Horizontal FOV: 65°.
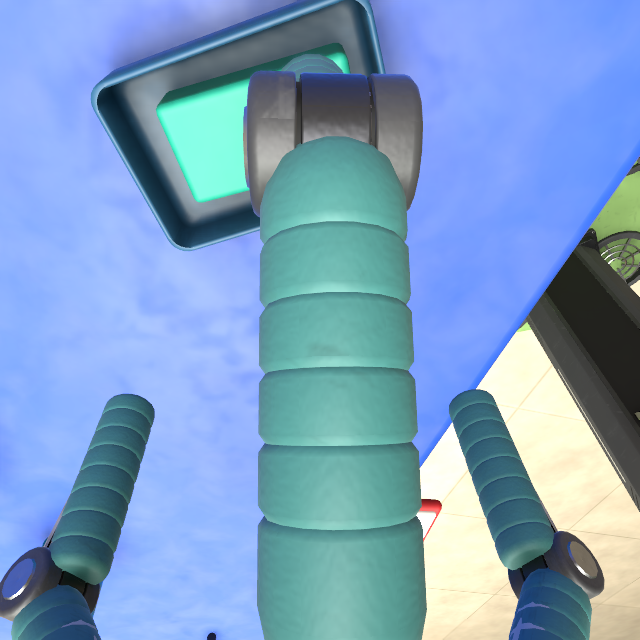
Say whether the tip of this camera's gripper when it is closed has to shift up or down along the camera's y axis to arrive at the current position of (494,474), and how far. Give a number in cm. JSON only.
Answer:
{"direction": "down", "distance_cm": 3.7}

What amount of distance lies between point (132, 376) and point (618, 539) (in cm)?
238.1

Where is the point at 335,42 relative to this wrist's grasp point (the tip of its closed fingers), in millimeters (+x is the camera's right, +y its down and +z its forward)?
(11, -133, 106)

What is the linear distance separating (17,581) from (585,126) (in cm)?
30.9

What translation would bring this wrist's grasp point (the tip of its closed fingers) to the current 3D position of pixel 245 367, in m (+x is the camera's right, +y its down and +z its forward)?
(-0.051, 0.033, 0.239)

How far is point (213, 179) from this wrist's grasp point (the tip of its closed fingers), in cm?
14.4

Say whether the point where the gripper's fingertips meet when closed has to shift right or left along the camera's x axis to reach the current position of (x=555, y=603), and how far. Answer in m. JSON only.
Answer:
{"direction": "right", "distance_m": 0.051}

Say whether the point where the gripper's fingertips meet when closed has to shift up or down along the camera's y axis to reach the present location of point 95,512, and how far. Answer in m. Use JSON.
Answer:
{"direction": "down", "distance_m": 0.042}

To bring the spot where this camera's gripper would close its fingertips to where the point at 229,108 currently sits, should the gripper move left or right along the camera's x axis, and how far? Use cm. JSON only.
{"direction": "left", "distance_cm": 3.7}

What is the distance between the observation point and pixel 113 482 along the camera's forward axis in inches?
4.73

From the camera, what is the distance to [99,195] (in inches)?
11.10

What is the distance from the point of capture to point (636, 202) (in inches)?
33.76

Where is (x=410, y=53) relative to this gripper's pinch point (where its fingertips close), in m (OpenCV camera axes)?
(0.048, -0.132, 0.113)

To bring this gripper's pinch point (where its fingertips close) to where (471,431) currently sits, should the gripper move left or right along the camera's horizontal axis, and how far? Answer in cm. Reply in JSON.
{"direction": "right", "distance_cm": 4.5}

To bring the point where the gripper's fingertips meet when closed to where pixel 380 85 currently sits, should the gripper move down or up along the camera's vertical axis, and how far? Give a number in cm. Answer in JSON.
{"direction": "up", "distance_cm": 2.3}

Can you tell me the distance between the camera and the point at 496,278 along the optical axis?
1.083ft

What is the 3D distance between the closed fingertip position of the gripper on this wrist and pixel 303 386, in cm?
9.2

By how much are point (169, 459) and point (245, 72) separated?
324 millimetres

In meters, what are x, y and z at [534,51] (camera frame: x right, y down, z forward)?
(0.106, -0.132, 0.246)

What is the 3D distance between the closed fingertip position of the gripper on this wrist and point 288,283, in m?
0.090
